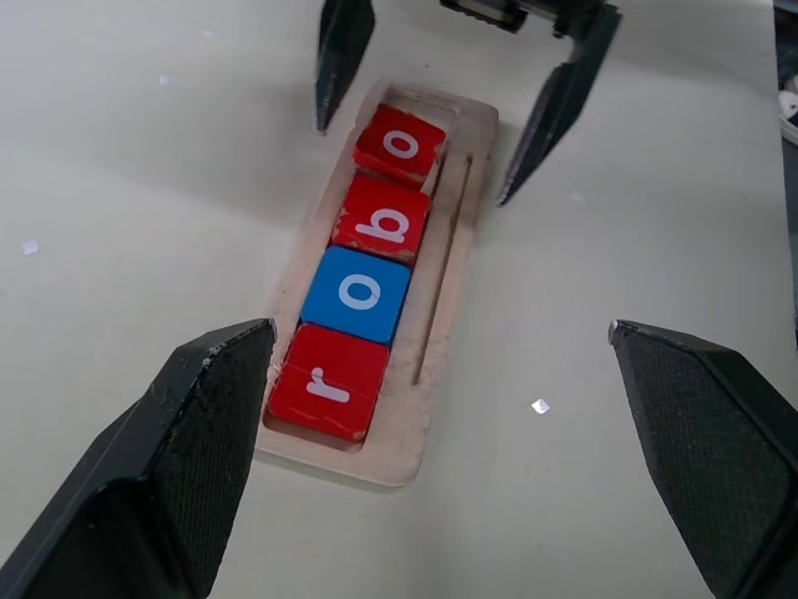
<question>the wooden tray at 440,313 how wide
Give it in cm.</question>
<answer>It measures about 6.0 cm.</answer>
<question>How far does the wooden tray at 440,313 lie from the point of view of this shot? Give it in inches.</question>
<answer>I'd say 6.8 in.</answer>
